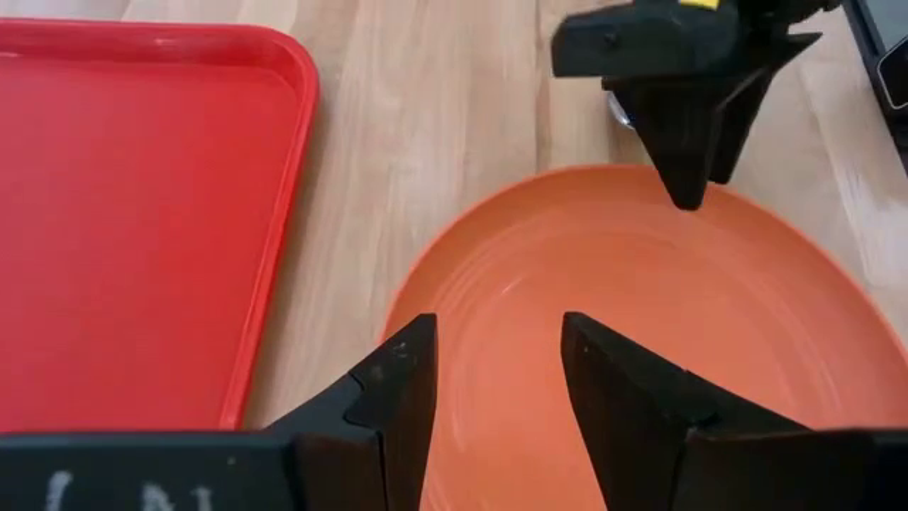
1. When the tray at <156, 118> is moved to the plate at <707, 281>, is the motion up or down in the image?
down
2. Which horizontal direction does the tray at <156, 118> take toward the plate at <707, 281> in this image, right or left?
right
